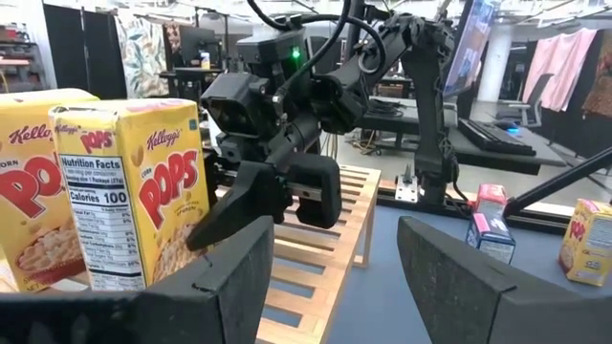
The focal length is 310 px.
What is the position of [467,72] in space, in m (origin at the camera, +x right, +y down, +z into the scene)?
(0.580, -0.376, 1.126)

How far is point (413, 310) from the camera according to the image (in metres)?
0.431

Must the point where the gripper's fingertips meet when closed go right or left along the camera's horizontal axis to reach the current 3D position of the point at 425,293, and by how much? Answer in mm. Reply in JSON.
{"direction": "right", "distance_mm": 22}

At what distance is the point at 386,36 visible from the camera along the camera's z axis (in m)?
0.436

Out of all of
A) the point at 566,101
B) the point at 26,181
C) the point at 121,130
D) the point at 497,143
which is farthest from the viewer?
the point at 566,101

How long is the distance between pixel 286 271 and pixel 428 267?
168mm

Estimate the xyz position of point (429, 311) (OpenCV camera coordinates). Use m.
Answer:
(0.033, 0.037, 0.084)

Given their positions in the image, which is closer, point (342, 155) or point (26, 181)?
point (26, 181)

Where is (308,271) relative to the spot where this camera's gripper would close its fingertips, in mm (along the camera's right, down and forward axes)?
(-10, 56, 130)

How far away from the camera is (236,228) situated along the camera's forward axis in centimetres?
23.3

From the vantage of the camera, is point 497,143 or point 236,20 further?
point 236,20

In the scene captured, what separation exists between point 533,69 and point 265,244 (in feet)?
18.897

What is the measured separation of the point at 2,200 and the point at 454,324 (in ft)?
0.786

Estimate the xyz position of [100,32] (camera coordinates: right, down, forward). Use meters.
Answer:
(-3.208, -2.194, 4.732)

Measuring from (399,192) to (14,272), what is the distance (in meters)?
0.706

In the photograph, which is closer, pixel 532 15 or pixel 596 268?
pixel 596 268

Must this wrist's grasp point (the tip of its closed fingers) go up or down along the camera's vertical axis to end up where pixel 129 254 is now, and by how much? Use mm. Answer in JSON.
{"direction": "down", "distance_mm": 23}

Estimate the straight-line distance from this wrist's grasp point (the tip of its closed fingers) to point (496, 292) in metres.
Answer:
0.057

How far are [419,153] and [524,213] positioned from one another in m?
0.280

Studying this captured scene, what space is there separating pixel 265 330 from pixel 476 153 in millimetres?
1030

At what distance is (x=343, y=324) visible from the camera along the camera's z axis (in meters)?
0.402

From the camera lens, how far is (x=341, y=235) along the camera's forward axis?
0.291 m

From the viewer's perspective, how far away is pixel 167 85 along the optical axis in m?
5.849

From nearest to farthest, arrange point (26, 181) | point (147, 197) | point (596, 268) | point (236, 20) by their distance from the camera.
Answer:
point (147, 197) → point (26, 181) → point (596, 268) → point (236, 20)

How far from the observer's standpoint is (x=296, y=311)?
0.656 feet

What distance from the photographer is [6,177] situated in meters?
0.179

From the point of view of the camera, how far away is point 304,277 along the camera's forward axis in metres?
0.232
